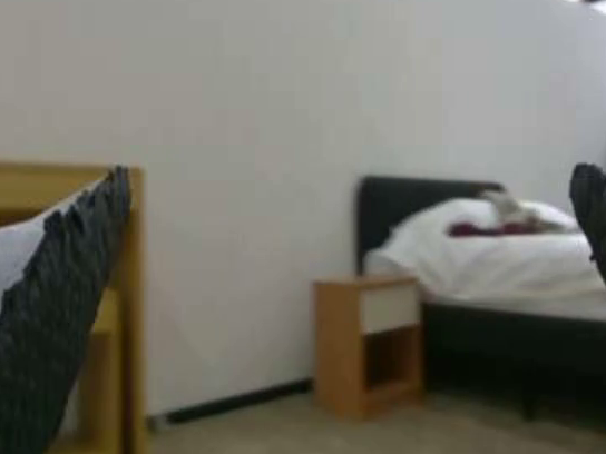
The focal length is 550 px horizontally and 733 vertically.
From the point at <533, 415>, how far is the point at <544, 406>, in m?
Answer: Looks like 0.12 m.
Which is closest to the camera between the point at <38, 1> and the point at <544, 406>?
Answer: The point at <38, 1> is closer.
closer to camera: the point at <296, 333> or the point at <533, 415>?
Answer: Should be the point at <533, 415>.
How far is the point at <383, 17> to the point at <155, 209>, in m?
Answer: 1.57 m
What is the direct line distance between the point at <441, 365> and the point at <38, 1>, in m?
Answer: It comes to 2.07 m.
